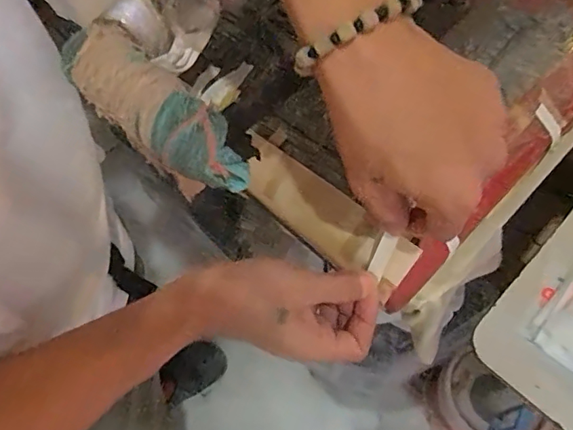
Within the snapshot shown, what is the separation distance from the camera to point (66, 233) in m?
0.362

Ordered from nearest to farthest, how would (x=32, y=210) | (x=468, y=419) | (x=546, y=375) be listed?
(x=32, y=210) → (x=546, y=375) → (x=468, y=419)

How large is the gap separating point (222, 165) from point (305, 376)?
1003 millimetres

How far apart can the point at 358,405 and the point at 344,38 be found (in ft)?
3.520

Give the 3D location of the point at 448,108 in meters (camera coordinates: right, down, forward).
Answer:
(0.082, -0.054, 0.252)

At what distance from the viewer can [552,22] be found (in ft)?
1.458

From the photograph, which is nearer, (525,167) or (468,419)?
(525,167)

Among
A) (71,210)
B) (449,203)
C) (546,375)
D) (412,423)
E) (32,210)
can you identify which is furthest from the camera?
(412,423)

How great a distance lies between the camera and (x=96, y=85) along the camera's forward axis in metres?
0.301

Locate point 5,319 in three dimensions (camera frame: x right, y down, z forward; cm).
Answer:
(-18.4, 6.8, 31.7)

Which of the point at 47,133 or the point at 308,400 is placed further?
the point at 308,400

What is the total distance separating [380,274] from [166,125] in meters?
0.181

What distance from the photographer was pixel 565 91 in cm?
42.5

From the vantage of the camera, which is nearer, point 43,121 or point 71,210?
point 43,121

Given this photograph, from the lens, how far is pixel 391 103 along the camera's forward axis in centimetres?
24.7

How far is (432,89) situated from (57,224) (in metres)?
0.269

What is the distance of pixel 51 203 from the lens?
1.130ft

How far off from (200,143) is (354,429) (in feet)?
3.362

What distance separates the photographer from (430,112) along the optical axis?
250 mm

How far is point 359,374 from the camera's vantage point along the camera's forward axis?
3.134 ft

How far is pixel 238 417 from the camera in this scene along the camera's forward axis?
3.855 feet

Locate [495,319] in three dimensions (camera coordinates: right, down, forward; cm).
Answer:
(20.8, 10.4, 49.6)

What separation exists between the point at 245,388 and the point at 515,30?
1008 millimetres
